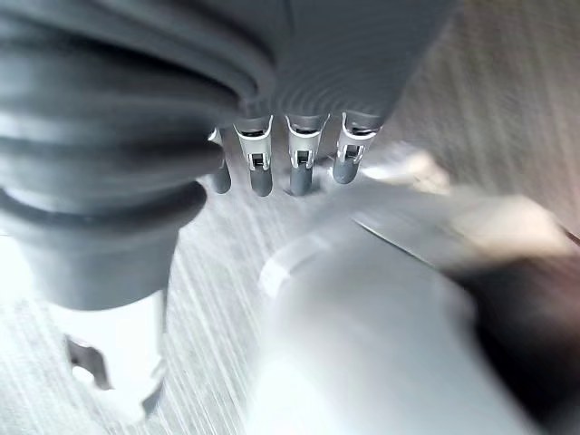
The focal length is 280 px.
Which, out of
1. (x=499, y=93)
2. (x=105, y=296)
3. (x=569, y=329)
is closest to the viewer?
(x=105, y=296)

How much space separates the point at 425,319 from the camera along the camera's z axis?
0.151m

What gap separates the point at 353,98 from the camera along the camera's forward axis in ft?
0.281

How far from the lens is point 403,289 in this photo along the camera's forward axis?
16.8cm

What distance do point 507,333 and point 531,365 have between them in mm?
44

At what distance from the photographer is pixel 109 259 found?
0.057 meters

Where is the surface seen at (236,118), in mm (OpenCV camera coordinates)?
(-10, -28, 70)

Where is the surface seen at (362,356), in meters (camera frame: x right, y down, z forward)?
(0.046, 0.066, 0.152)

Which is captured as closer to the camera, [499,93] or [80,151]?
[80,151]

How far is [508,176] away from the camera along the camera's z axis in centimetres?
56.5

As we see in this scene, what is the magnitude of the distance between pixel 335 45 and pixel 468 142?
24.15 inches

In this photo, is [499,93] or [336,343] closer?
[336,343]

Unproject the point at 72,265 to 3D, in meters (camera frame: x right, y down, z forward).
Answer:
(-0.039, 0.007, 0.055)

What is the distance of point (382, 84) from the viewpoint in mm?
82

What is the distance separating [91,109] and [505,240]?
21.6 cm

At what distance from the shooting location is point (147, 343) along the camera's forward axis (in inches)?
3.13

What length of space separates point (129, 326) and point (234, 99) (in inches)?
2.42

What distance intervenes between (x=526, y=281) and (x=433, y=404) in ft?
0.218

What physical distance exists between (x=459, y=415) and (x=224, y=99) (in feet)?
0.500

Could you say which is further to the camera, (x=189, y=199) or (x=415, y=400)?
(x=415, y=400)

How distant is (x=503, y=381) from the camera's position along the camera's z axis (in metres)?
0.128

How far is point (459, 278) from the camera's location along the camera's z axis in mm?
125

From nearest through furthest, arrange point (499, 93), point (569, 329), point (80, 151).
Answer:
point (80, 151), point (569, 329), point (499, 93)
